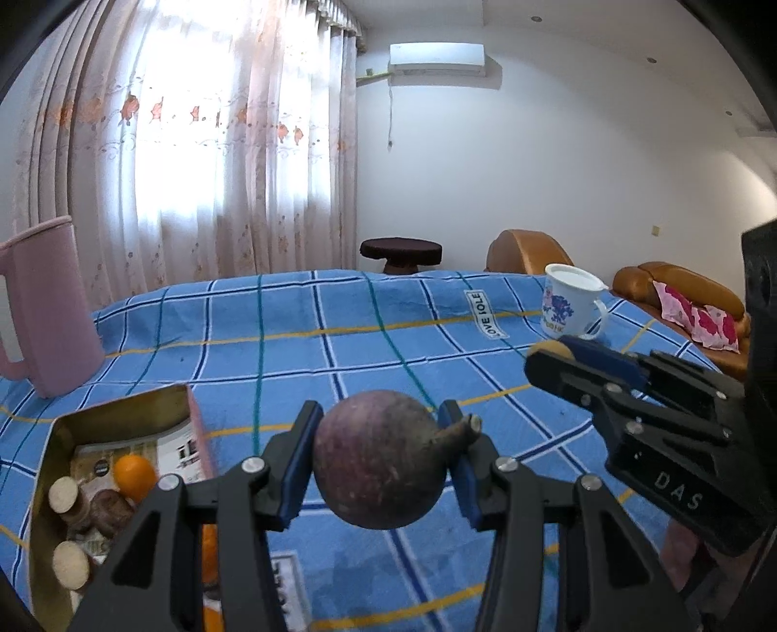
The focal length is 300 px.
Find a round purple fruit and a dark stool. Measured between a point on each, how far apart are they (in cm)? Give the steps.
Round purple fruit: pixel (379, 461), depth ≈ 7.9 cm
Dark stool: pixel (400, 253), depth ≈ 201.1 cm
Offset in the image plane ≈ 60.2 cm
Depth offset = 201.1 − 7.9 = 193.2 cm
Distance = √(offset in the image plane² + depth offset²) = √(60.2² + 193.2²) = 202.4 cm
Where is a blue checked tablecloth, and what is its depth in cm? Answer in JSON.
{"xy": [339, 340], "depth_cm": 36.0}
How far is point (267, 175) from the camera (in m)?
1.32
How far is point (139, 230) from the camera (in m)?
0.75
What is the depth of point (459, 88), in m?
1.79
